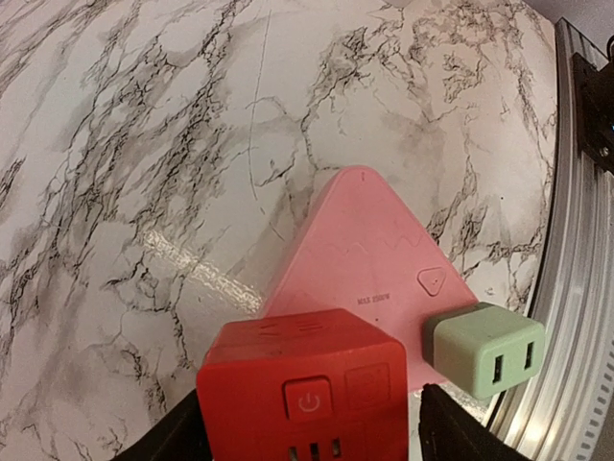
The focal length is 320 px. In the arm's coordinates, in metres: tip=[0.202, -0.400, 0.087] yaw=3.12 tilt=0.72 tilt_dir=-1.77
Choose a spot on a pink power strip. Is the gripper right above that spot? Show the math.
Pink power strip: at (363, 258)
Where the gripper would land: (316, 405)
Offset right in the picture ≈ 0.027 m
Offset up in the picture ≈ 0.056 m
Picture right, in the arm's axes = (cos(yaw), sin(yaw)) = (cos(3.12), sin(3.12)) = (-1.000, 0.022)
Picture up, in the arm's axes = (-sin(yaw), cos(yaw)) = (-0.022, -1.000)
Move = offset right × picture right + offset up × picture up = 0.027 × (-1.000, 0.022) + 0.056 × (-0.022, -1.000) = (-0.028, -0.055) m
Goal = tip + move = (0.202, -0.400) + (-0.028, -0.055) = (0.174, -0.455) m
Distance to move = √((-0.028)² + (-0.055)²) = 0.062 m
Lined up (within 0.02 m)? 0.062 ≥ 0.02, so no
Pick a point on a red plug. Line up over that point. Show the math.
Red plug: at (303, 386)
Where the gripper would land: (316, 405)
Offset right in the picture ≈ -0.006 m
Offset up in the picture ≈ 0.010 m
Picture right, in the arm's axes = (cos(yaw), sin(yaw)) = (cos(3.12), sin(3.12)) = (-1.000, 0.022)
Picture up, in the arm's axes = (-sin(yaw), cos(yaw)) = (-0.022, -1.000)
Move = offset right × picture right + offset up × picture up = -0.006 × (-1.000, 0.022) + 0.010 × (-0.022, -1.000) = (0.006, -0.010) m
Goal = tip + move = (0.202, -0.400) + (0.006, -0.010) = (0.208, -0.410) m
Distance to move = √(0.006² + (-0.010)²) = 0.012 m
Lined up already (within 0.02 m)? 0.012 < 0.02, so yes
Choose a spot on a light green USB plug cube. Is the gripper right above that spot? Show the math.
Light green USB plug cube: at (486, 348)
Where the gripper would land: (316, 405)
Offset right in the picture ≈ 0.063 m
Offset up in the picture ≈ 0.013 m
Picture right, in the arm's axes = (cos(yaw), sin(yaw)) = (cos(3.12), sin(3.12)) = (-1.000, 0.022)
Picture up, in the arm's axes = (-sin(yaw), cos(yaw)) = (-0.022, -1.000)
Move = offset right × picture right + offset up × picture up = 0.063 × (-1.000, 0.022) + 0.013 × (-0.022, -1.000) = (-0.063, -0.012) m
Goal = tip + move = (0.202, -0.400) + (-0.063, -0.012) = (0.139, -0.412) m
Distance to move = √((-0.063)² + (-0.012)²) = 0.064 m
Lined up (within 0.02 m)? 0.064 ≥ 0.02, so no
